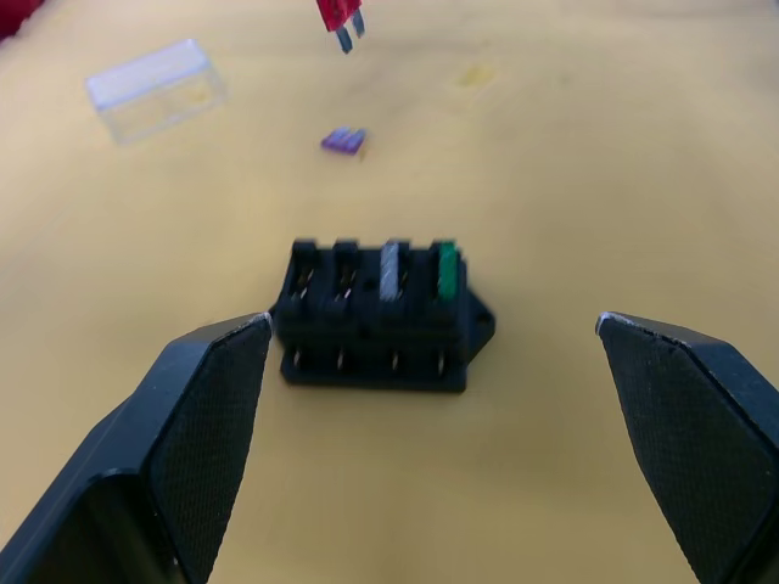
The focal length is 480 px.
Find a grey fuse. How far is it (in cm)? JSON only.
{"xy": [390, 270], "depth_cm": 15.1}
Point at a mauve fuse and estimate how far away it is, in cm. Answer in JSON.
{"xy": [342, 140], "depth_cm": 24.5}
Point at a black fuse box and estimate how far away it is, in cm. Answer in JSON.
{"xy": [376, 320], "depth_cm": 15.0}
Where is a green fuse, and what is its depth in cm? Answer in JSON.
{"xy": [448, 270], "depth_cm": 14.7}
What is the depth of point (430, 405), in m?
0.16
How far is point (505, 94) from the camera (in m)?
0.25
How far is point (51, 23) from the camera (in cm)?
36.9
